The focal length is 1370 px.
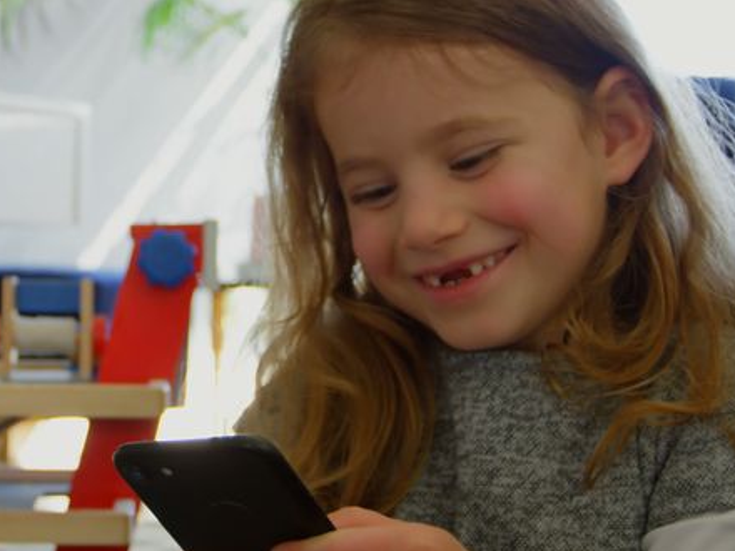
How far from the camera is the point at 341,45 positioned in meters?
0.76

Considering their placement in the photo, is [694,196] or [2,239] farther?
[2,239]

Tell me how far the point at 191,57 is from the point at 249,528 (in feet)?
9.69

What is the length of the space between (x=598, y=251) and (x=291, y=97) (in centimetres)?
20

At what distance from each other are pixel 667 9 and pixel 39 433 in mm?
1869

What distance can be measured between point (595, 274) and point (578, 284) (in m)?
0.01

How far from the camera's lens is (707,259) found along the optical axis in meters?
0.77

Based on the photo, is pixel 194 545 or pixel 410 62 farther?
pixel 410 62

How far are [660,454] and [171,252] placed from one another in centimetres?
59

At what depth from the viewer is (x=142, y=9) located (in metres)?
3.27

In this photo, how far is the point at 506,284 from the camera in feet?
2.47

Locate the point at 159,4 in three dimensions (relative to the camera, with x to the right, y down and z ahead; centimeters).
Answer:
(-48, -63, 314)

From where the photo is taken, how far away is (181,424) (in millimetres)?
3096

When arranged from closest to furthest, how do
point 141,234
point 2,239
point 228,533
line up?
1. point 228,533
2. point 141,234
3. point 2,239

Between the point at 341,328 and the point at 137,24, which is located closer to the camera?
the point at 341,328

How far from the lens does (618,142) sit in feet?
2.61

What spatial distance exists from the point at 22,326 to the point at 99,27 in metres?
2.01

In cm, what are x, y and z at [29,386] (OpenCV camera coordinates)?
(-27, 9, 109)

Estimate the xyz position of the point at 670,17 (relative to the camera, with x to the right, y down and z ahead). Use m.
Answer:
(0.74, -0.64, 3.51)

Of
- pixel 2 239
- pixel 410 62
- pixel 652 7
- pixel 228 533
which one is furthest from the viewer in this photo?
pixel 652 7

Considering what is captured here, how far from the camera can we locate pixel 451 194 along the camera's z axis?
73cm

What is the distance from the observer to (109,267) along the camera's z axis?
321 centimetres

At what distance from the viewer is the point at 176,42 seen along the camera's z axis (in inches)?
132
